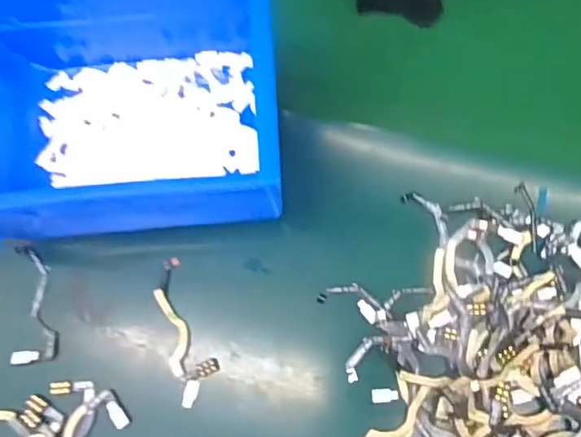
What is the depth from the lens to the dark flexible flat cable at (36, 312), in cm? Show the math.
Edge pixels: (31, 245), (25, 366)
Physical size across the view ≈ 5.4 cm
Size in pixels = √((31 - 25)² + (366 - 245)²) = 121 px
Focal length ≈ 520 px
Depth = focal length × physical size / size in pixels = 520 × 5.4 / 121 = 23.2 cm
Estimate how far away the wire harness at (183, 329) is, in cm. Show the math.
Edge pixels: (171, 258), (189, 409)
Physical size across the view ≈ 6.6 cm
Size in pixels = √((189 - 171)² + (409 - 258)²) = 152 px
Depth = focal length × physical size / size in pixels = 520 × 6.6 / 152 = 22.6 cm
